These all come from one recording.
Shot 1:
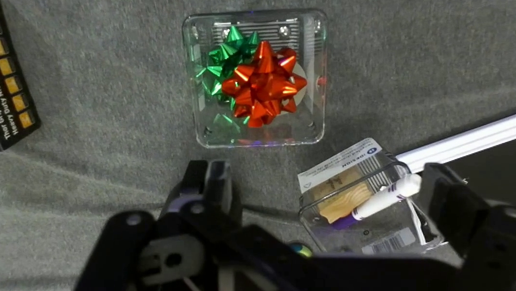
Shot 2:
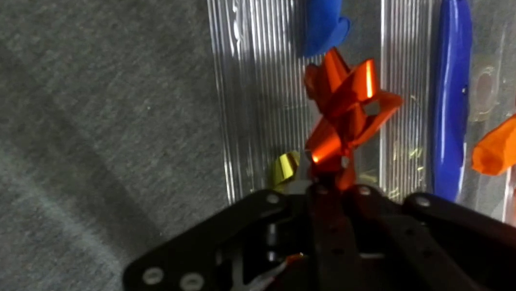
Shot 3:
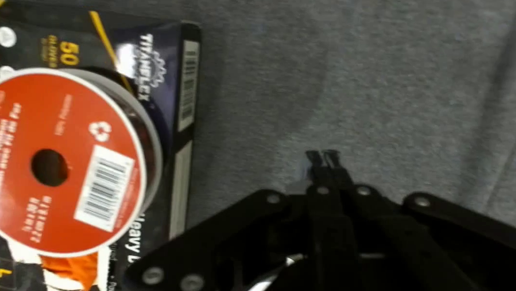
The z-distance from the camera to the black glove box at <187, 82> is 21.4 cm.
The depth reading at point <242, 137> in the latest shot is 26.8 cm.
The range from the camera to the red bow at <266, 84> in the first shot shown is 28.3 cm.
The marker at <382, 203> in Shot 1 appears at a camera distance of 31.6 cm.
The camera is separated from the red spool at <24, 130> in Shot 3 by 17.3 cm.
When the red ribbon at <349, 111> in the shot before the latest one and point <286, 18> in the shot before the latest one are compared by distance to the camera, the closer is the red ribbon at <349, 111> in the shot before the latest one.
